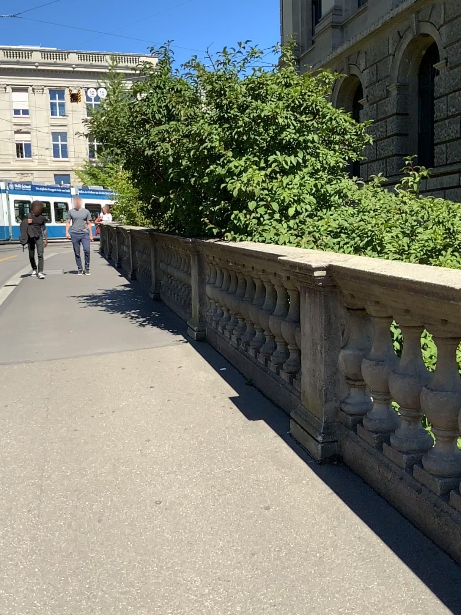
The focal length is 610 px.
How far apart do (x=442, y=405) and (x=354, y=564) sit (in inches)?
27.4

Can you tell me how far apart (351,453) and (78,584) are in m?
1.44

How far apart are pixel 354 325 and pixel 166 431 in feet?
4.48

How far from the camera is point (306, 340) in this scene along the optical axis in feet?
11.0

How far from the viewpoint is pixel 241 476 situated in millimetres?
3070

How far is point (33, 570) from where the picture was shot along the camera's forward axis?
235 centimetres

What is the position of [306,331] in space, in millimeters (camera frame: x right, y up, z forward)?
(418, -133, 3347)

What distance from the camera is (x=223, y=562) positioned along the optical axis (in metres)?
2.34

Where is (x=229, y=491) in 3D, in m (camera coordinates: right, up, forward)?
(0.00, -0.88, 2.92)

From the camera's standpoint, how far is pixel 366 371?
288 centimetres

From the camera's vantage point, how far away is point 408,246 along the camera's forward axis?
4.73 meters

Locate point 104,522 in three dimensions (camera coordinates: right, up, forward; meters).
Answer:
(-0.56, -0.95, 2.68)

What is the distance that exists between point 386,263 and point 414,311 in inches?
10.5

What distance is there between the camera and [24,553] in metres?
2.47

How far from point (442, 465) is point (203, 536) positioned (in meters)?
1.02

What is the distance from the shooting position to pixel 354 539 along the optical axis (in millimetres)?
2438

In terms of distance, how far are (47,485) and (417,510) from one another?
5.87 ft

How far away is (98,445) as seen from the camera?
357 centimetres
